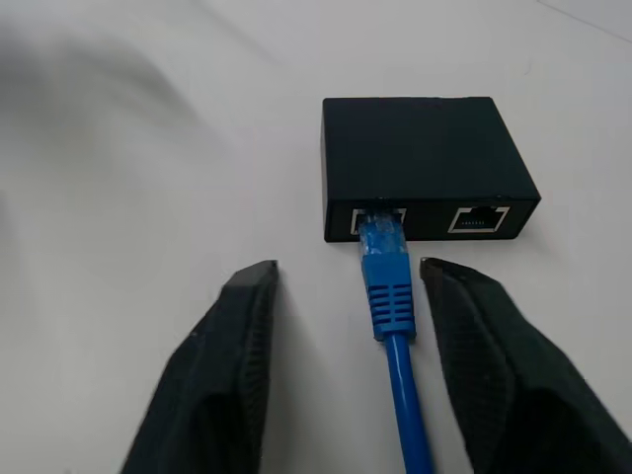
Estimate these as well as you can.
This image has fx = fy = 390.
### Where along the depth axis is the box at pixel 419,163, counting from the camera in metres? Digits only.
0.109

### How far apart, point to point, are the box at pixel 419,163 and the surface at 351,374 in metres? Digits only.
0.059

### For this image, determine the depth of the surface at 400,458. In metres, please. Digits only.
0.084

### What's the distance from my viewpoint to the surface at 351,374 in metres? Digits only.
0.094

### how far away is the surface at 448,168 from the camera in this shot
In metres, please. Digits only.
0.108

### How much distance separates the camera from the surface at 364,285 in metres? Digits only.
0.108

